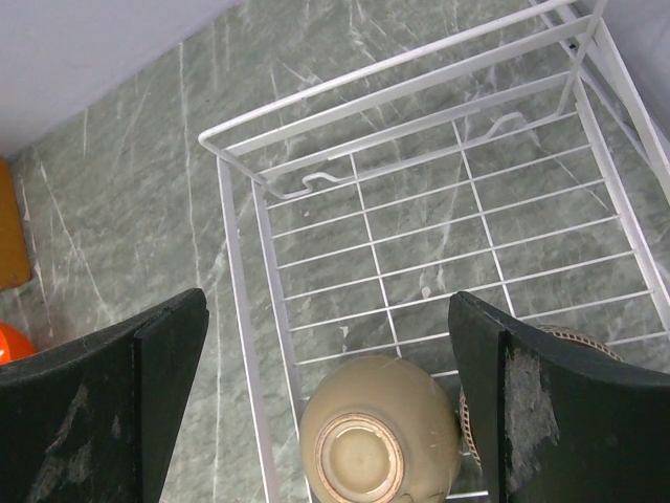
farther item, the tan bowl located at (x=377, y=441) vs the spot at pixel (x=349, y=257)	The spot at pixel (x=349, y=257)
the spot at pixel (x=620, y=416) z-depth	6.2 cm
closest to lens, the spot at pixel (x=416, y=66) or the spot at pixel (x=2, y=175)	The spot at pixel (x=416, y=66)
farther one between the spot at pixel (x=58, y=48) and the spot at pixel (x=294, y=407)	The spot at pixel (x=58, y=48)
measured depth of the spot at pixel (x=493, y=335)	10.8 cm
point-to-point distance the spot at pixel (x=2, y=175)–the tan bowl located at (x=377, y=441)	56.9 cm
